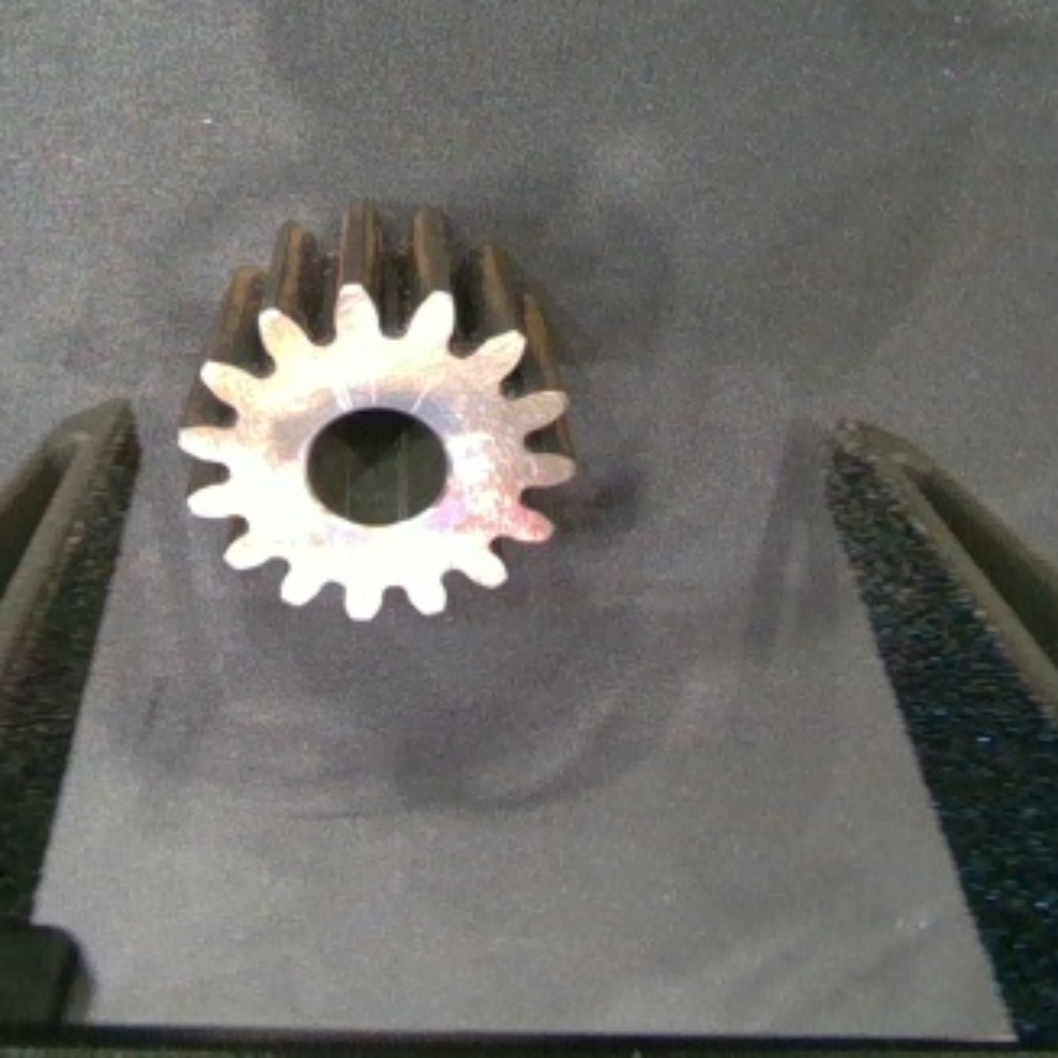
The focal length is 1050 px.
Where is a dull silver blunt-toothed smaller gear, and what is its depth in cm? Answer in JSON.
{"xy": [341, 347], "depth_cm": 9.9}
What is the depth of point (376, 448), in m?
0.118
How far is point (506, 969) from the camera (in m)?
0.204
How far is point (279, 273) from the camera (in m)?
0.111
